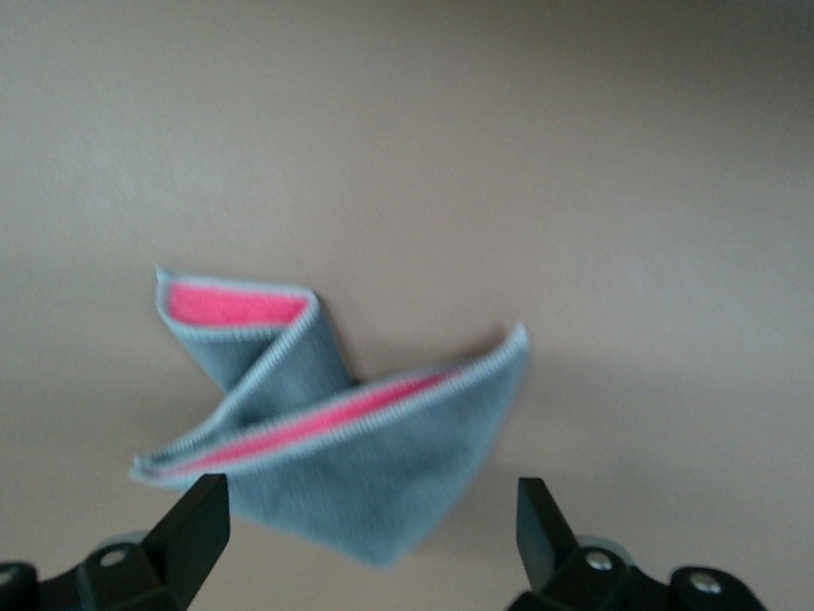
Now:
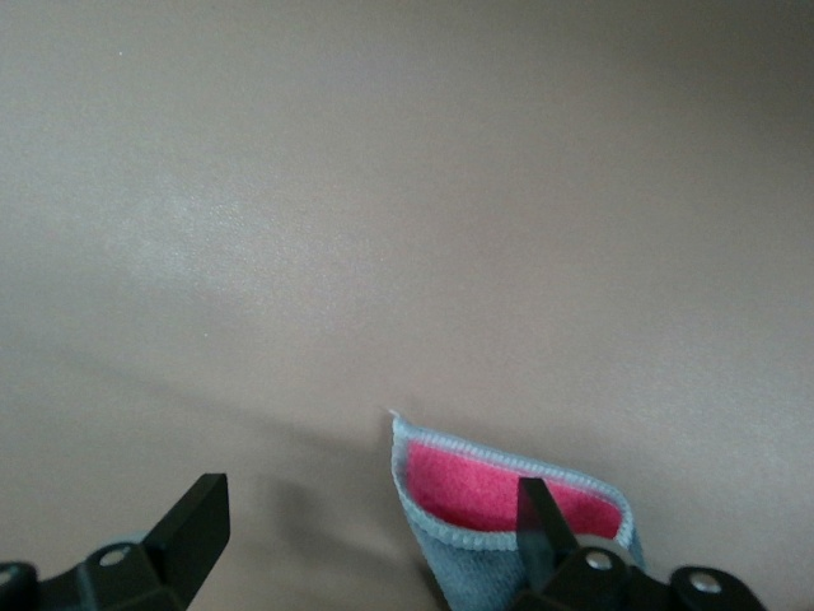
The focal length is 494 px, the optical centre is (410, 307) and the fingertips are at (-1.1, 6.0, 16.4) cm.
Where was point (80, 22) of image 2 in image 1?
out of view
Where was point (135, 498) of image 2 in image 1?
out of view
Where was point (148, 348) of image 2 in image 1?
out of view
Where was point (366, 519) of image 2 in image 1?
[151, 338]
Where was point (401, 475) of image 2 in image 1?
[164, 304]
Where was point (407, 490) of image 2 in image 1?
[169, 313]
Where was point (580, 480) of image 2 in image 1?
[292, 290]
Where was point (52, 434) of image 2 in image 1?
out of view
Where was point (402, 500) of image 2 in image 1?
[164, 319]
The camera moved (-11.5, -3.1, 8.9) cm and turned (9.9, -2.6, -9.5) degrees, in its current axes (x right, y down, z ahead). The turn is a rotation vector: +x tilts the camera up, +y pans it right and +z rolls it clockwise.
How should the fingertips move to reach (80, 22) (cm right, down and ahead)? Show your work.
Same point in image 1: out of view, so can't triangulate
Depth by eye ≈ 19.7 cm
Right of the camera ≈ -13.3 cm
Down from the camera ≈ -11.5 cm
Offset = (right, down, depth) - fingertips = (-13.3, -11.5, 19.7) - (-1.1, 6.0, 16.4) = (-12.2, -17.5, 3.3) cm
Would the fingertips close on that exact spot? no
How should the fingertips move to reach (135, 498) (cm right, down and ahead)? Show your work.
Same point in image 1: out of view, so can't triangulate
Depth by eye ≈ 17.6 cm
Right of the camera = (x - centre x) · depth / focal length = (135 - 410) · 17.6 / 494 = -9.8 cm
Down from the camera = (y - centre y) · depth / focal length = (498 - 307) · 17.6 / 494 = 6.8 cm
Offset = (right, down, depth) - fingertips = (-9.8, 6.8, 17.6) - (-1.1, 6.0, 16.4) = (-8.7, 0.8, 1.2) cm
Would the fingertips close on that exact spot? no
